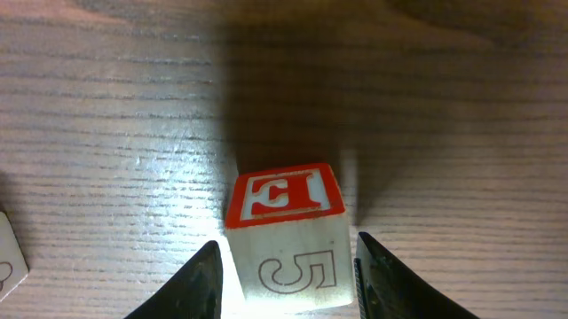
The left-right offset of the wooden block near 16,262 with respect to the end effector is 0.096 meters left.
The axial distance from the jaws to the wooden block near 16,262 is 0.006 meters.
